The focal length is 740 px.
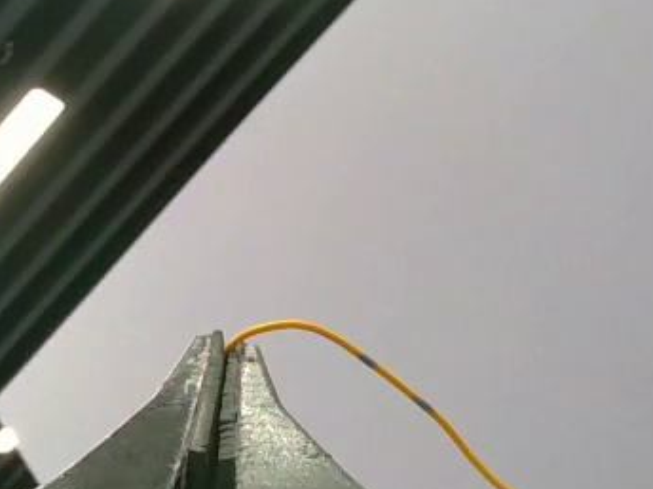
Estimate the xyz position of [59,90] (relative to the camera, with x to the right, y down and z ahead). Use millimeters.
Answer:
(-609, -353, 1638)

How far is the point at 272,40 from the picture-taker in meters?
2.024

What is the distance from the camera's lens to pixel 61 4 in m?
1.509

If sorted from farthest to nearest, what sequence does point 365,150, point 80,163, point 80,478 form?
1. point 80,163
2. point 365,150
3. point 80,478

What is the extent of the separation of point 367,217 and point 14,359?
1.700 meters

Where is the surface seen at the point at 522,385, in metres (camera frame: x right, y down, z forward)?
(0.166, 0.120, 0.646)

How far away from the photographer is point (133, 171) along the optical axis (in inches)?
77.49

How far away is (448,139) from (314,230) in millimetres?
162

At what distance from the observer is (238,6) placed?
6.109 ft

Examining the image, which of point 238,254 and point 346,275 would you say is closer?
point 346,275

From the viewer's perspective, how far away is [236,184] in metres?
0.823

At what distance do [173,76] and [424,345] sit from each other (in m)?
1.363

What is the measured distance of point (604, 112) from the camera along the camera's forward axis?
68.2 centimetres

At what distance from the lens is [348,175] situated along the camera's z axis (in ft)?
2.521

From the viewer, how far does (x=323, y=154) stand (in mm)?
787

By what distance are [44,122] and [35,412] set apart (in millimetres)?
986

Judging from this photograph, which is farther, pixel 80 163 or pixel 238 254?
pixel 80 163
